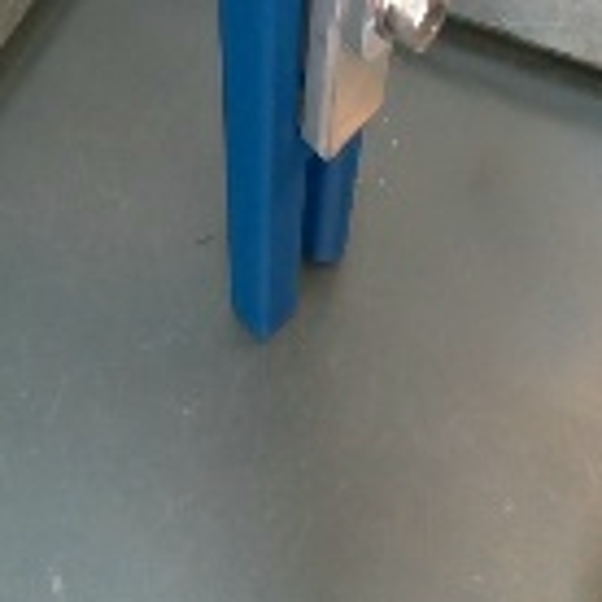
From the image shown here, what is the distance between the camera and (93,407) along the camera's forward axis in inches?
7.22

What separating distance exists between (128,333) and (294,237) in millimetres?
53

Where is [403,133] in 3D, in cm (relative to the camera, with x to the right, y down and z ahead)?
(3.4, -4.2, 22.7)

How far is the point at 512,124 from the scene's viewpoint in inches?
9.10

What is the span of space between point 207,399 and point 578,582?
0.10 m

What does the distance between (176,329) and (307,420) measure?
0.137 feet

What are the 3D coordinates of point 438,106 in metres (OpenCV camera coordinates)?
(0.047, -0.050, 0.232)

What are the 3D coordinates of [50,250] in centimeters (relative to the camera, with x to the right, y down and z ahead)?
(-7.6, -1.1, 20.2)

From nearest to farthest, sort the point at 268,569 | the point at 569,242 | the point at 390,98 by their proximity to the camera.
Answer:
1. the point at 268,569
2. the point at 569,242
3. the point at 390,98

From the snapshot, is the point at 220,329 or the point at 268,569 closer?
the point at 268,569

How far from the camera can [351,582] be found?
0.558 feet

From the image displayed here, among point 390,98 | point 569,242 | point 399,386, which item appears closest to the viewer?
point 399,386

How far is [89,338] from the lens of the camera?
0.19m

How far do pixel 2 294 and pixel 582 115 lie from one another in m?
0.19

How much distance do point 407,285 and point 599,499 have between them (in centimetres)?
6.4

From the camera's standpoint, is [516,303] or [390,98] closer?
[516,303]

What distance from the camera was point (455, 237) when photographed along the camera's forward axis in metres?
0.21

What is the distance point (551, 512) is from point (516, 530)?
0.033 feet

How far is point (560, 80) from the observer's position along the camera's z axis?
0.786 ft

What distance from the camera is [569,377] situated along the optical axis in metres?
0.20

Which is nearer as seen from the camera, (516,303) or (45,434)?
(45,434)

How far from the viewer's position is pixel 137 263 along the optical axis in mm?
201

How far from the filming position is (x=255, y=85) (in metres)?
0.13
